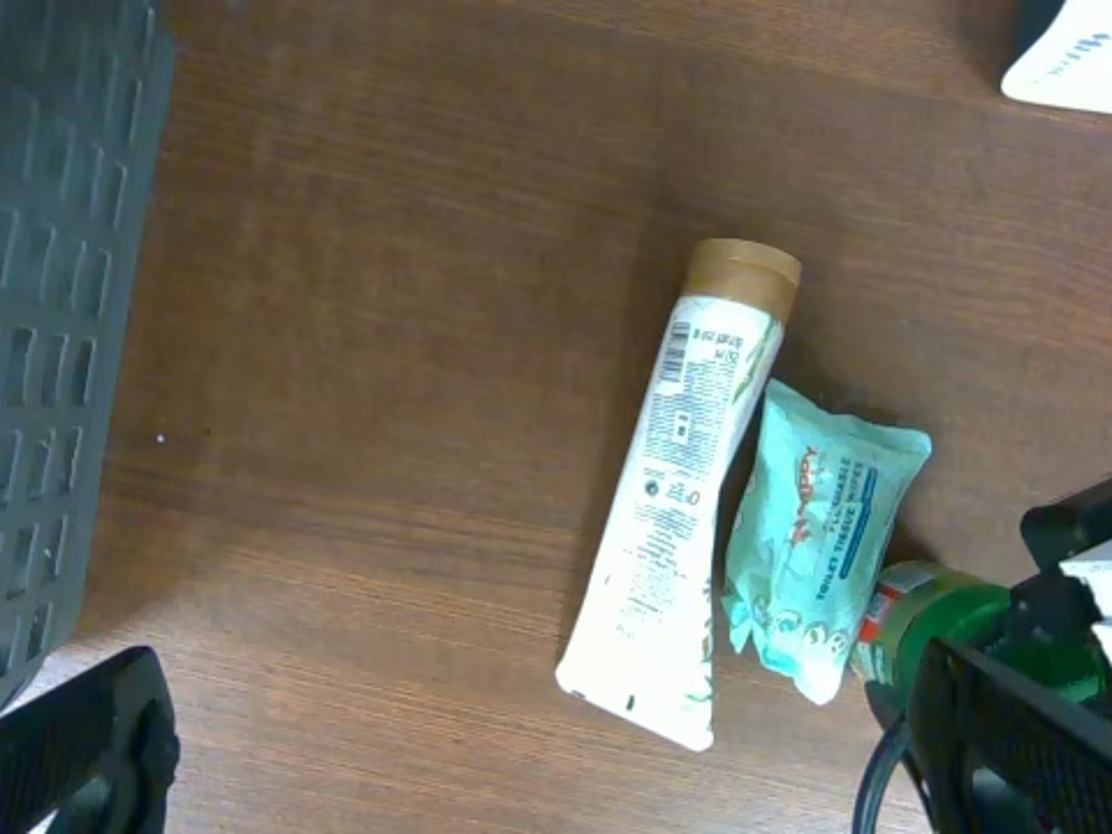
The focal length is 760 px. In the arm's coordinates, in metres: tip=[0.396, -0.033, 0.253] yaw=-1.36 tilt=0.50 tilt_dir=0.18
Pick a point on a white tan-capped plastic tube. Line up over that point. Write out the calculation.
White tan-capped plastic tube: at (633, 668)
Spot straight below the gripper: (537, 512)
Offset right in the image ~ 0.042 m
Offset up in the image ~ -0.065 m
Image right, in the arm's axes = (cos(yaw), sin(yaw)) = (cos(-1.36), sin(-1.36)) = (0.209, -0.978)
Image up, in the arm's axes = (-sin(yaw), cos(yaw)) = (0.978, 0.209)
Move = offset right * image right + offset up * image up = 0.042 * (0.209, -0.978) + (-0.065) * (0.978, 0.209) = (-0.055, -0.055) m
Target = tip + move = (0.396, -0.033) + (-0.055, -0.055) = (0.341, -0.088) m
Length of the move = sqrt((-0.055)**2 + (-0.055)**2) = 0.078 m
Lined up already (within 0.02 m)? 0.078 >= 0.02, so no
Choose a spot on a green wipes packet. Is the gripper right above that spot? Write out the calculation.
Green wipes packet: at (839, 464)
Spot straight below the gripper: (537, 512)
Offset right in the image ~ 0.129 m
Offset up in the image ~ 0.024 m
Image right, in the arm's axes = (cos(yaw), sin(yaw)) = (cos(-1.36), sin(-1.36)) = (0.209, -0.978)
Image up, in the arm's axes = (-sin(yaw), cos(yaw)) = (0.978, 0.209)
Move = offset right * image right + offset up * image up = 0.129 * (0.209, -0.978) + 0.024 * (0.978, 0.209) = (0.050, -0.121) m
Target = tip + move = (0.396, -0.033) + (0.050, -0.121) = (0.446, -0.154) m
Length of the move = sqrt(0.050**2 + (-0.121)**2) = 0.131 m
Lined up (within 0.02 m)? 0.131 >= 0.02, so no
